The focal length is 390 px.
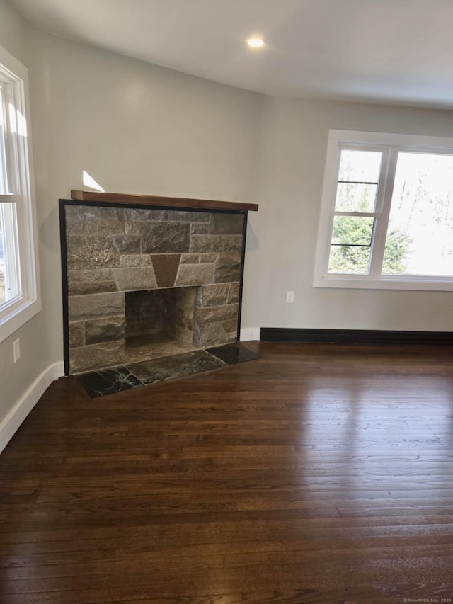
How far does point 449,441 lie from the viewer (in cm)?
240

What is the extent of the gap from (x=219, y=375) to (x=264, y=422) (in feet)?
2.46

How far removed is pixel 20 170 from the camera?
2316mm

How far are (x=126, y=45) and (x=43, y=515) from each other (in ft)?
9.07

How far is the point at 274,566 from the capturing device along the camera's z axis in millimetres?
1464

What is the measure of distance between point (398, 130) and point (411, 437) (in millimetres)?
2868

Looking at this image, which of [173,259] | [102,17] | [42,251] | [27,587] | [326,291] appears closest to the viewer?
[27,587]

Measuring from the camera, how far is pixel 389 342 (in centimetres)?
420

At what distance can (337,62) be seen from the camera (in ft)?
8.64

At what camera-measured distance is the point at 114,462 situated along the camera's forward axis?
6.59 ft

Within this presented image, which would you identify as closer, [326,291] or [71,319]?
[71,319]

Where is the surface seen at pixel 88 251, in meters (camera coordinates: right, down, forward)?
(-1.01, -0.37, 2.83)

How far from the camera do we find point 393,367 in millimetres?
3553

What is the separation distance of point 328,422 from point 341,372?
93 cm

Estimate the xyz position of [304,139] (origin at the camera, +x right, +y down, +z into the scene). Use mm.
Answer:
(742, -1537, 3664)

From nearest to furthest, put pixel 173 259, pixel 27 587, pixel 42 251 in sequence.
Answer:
1. pixel 27 587
2. pixel 42 251
3. pixel 173 259

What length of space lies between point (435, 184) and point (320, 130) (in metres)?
1.36

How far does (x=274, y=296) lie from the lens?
398 centimetres

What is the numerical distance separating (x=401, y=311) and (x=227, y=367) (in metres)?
2.10

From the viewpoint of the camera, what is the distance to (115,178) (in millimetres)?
2896

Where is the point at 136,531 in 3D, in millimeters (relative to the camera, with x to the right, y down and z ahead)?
(-370, 940, 1584)

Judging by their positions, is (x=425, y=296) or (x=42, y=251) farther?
(x=425, y=296)
